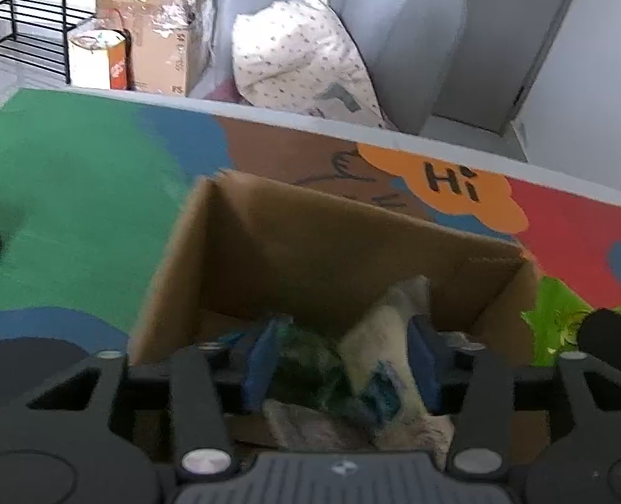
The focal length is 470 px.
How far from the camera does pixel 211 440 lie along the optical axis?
0.226 feet

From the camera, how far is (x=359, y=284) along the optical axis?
0.743 ft

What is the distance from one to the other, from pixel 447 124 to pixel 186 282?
1994 millimetres

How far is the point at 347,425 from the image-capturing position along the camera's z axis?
183 mm

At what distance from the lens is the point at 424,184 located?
395 millimetres

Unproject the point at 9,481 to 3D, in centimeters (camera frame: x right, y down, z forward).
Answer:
(-4.4, 3.4, 5.1)

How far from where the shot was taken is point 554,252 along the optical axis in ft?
1.214

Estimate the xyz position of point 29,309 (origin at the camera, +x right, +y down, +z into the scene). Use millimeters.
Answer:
(-169, 37, 240)

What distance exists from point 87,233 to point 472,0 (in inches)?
70.98

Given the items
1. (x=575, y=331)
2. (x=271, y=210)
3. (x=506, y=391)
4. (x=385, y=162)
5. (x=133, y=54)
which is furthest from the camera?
(x=133, y=54)

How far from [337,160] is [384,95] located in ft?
1.883

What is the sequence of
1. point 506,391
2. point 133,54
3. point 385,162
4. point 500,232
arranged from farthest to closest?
1. point 133,54
2. point 385,162
3. point 500,232
4. point 506,391

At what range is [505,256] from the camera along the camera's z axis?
0.672ft

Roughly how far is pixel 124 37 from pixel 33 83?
0.535 m

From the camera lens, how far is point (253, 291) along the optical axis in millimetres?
238

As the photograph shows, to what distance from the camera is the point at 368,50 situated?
880 mm

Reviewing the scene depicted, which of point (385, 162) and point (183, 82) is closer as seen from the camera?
point (385, 162)

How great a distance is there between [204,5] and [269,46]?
3.269 ft

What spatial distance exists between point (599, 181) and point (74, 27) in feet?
6.461

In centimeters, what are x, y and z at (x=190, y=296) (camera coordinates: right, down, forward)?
(-5.5, 2.1, 20.6)

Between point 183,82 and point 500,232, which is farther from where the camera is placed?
point 183,82

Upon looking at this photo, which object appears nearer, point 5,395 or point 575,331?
point 575,331

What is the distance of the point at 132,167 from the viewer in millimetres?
338
